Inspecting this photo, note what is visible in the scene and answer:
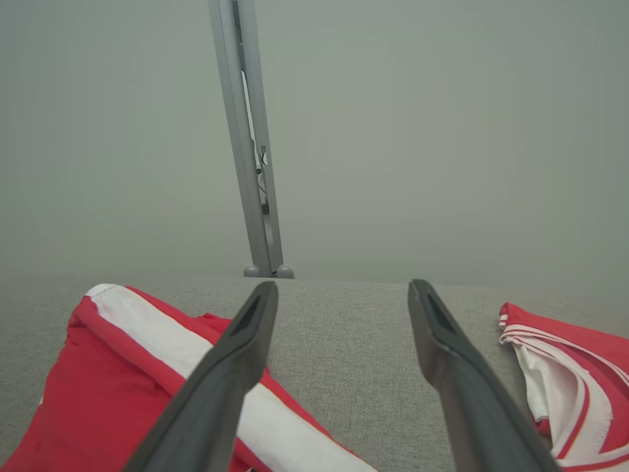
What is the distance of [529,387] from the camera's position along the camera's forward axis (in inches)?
8.22

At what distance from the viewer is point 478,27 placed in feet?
1.658

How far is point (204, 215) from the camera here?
729mm

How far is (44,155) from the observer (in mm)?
756

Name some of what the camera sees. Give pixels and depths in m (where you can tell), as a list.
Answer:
- shorts (116,381)
- jersey (627,386): 0.193 m

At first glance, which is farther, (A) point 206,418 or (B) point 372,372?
(B) point 372,372

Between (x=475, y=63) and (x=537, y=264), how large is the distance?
0.393m

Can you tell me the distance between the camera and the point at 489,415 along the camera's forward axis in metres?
0.057

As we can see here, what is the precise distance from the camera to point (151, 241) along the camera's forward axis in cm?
78.5

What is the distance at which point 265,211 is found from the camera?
71.3 centimetres

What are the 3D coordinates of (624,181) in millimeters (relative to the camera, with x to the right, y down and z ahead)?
(541, -98, 522)

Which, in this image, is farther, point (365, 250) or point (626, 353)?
point (365, 250)

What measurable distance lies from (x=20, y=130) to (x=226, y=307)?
733mm

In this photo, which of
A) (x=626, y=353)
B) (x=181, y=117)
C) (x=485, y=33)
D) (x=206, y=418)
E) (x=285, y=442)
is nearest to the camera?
(x=206, y=418)

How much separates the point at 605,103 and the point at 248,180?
0.642 metres

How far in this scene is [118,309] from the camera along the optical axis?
0.783 feet

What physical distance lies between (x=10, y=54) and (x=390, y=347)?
0.911 m

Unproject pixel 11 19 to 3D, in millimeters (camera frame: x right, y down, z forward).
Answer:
(-581, -415, 655)
